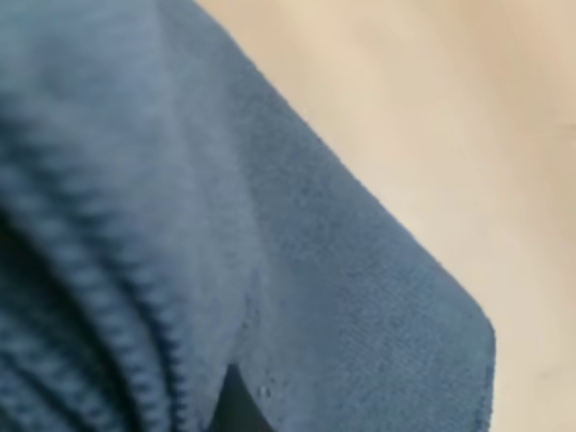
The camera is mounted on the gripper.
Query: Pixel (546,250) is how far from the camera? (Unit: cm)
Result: 26.9 centimeters or so.
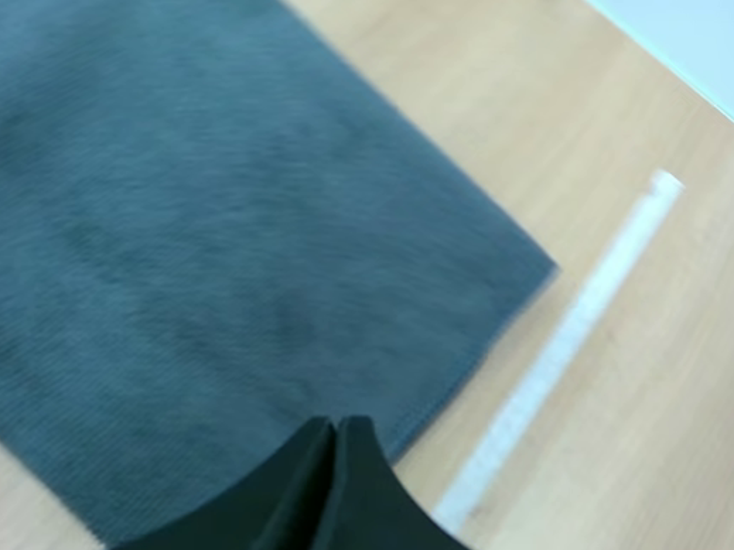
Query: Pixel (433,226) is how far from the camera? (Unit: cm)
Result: 21.9 centimeters or so.
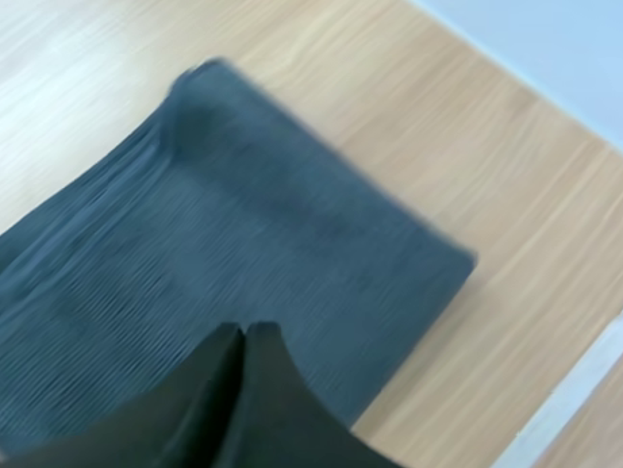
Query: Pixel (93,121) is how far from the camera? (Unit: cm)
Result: 29.6 centimeters or so.
